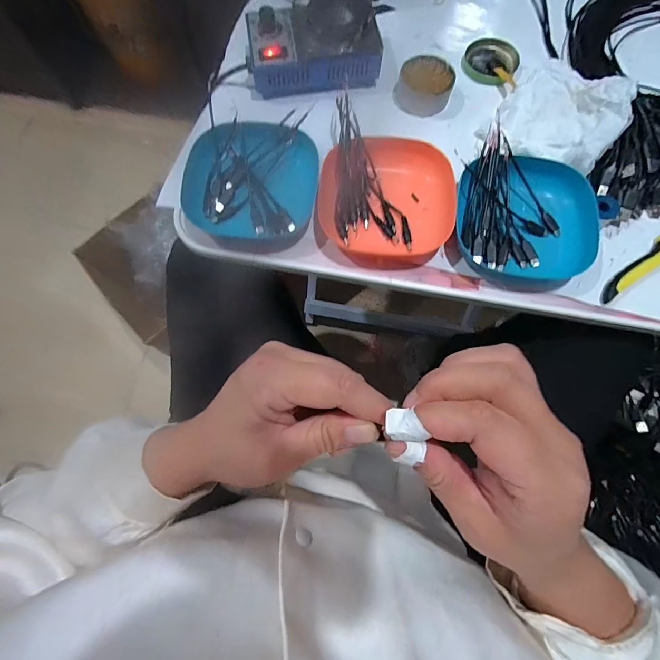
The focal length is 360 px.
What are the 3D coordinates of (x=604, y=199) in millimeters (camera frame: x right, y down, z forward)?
(284, -135, 371)

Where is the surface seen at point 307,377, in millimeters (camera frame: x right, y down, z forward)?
(-11, 23, 171)

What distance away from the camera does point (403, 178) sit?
15.51 inches

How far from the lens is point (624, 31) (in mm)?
465

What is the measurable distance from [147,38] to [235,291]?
1.07 m

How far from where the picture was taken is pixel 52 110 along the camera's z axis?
1126mm

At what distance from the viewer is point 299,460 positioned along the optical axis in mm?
185

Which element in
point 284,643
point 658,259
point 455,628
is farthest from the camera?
point 658,259

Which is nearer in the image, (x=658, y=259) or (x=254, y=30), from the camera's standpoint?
(x=658, y=259)

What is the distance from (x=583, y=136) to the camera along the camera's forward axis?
39.6cm

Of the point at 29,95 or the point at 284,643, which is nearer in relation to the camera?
the point at 284,643

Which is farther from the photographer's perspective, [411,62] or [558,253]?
[411,62]

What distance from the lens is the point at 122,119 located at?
1.25m

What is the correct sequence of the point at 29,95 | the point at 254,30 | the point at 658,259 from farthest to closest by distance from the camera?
the point at 29,95 > the point at 254,30 > the point at 658,259

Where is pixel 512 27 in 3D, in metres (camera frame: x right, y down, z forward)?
(0.241, -0.399, 0.472)

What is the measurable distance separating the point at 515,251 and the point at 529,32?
32.7 centimetres

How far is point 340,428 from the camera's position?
0.614 feet

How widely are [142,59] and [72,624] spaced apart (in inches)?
58.73

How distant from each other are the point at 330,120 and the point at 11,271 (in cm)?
152.7

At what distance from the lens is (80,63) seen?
3.451ft

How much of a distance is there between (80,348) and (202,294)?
1.23 metres

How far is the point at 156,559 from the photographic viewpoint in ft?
0.63

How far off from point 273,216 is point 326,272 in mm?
84
